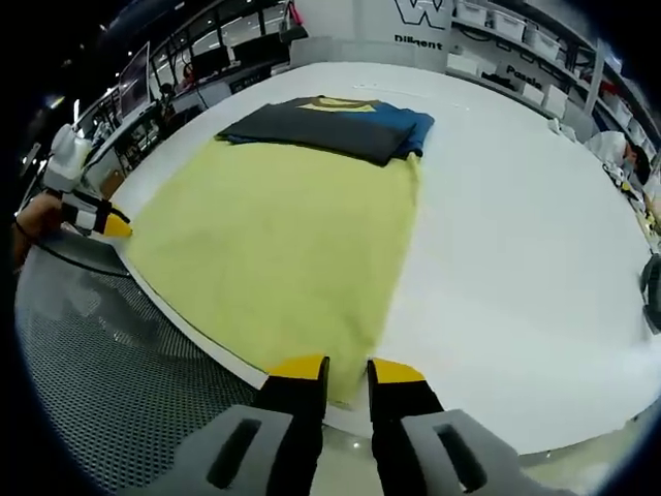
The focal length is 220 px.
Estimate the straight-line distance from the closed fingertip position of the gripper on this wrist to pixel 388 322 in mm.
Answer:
24

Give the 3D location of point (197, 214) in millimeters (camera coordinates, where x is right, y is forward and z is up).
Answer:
(-157, 197, 48)

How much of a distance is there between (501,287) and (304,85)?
64.4 cm

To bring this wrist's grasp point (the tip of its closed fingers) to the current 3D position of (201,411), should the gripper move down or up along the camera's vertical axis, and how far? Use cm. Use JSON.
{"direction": "down", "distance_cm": 5.1}

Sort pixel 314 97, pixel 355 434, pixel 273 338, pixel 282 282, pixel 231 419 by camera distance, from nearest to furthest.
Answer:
pixel 231 419 < pixel 355 434 < pixel 273 338 < pixel 282 282 < pixel 314 97

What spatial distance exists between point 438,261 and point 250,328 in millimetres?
142

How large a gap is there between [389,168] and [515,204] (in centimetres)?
15.3

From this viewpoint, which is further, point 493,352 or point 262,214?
point 262,214

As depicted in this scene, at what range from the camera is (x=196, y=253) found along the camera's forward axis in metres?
0.168

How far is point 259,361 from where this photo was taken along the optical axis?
0.120 m

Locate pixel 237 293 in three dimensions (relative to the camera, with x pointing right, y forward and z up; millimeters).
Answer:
(-77, 146, -26)

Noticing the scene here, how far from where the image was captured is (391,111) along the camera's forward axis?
0.974ft

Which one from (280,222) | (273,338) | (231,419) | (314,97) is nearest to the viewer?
(231,419)

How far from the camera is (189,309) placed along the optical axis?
0.140m

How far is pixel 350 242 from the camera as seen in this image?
6.47 inches

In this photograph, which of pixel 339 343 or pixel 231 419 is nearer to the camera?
pixel 231 419

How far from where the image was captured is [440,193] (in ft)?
0.624

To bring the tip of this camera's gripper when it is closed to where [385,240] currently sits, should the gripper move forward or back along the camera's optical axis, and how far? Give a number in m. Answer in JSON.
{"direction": "forward", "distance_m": 0.036}

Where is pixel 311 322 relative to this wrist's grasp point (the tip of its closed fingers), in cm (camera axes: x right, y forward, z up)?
(-3.1, 0.6, 1.4)

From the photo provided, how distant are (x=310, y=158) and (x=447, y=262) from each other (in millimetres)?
183

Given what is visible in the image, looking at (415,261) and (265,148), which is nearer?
(415,261)

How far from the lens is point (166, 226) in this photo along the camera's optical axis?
0.193 meters

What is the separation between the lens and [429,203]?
18.4 centimetres

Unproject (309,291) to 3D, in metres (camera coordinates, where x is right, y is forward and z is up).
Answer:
(-0.022, 0.145, -0.023)

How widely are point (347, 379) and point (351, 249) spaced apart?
0.298 ft

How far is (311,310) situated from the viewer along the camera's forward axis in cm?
13.8

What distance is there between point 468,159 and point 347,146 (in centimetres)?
15.6
